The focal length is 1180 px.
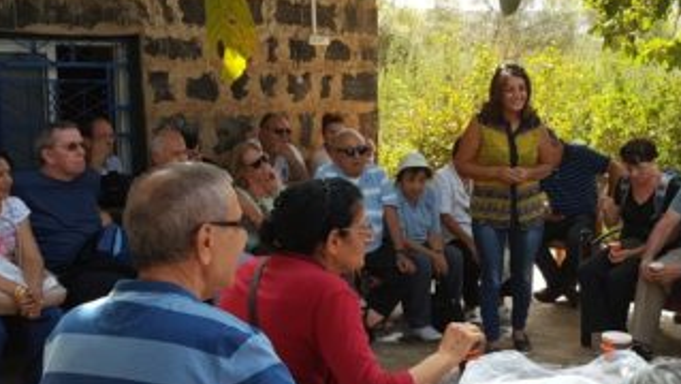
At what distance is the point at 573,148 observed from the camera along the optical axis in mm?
7581

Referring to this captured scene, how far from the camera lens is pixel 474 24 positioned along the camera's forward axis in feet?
101

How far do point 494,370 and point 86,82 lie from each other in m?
4.38

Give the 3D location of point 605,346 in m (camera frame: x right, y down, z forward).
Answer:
(0.79, 0.46, 3.48)

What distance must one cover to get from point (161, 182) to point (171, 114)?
190 inches

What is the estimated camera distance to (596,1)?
932 cm

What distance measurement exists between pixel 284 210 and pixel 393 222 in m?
3.68

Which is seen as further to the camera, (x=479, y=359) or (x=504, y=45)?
(x=504, y=45)

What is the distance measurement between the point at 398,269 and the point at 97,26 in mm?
2234

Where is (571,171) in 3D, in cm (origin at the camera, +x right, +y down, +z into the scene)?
(150, -13, 758)

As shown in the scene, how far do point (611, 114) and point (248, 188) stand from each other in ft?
22.3

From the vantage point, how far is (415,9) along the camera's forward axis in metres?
35.7

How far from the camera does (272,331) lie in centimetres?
325

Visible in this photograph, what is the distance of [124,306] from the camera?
252 cm

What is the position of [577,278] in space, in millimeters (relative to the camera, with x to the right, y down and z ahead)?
(1529, 560, 7534)

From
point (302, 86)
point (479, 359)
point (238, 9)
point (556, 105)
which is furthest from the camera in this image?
point (556, 105)

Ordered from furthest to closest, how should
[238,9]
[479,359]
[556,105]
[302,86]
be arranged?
[556,105] > [302,86] > [479,359] > [238,9]

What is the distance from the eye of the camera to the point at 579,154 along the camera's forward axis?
7.55 meters

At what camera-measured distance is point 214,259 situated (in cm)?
266

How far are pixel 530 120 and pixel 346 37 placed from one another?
2511 millimetres

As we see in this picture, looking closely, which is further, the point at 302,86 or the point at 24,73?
the point at 302,86

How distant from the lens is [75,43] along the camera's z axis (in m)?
7.07
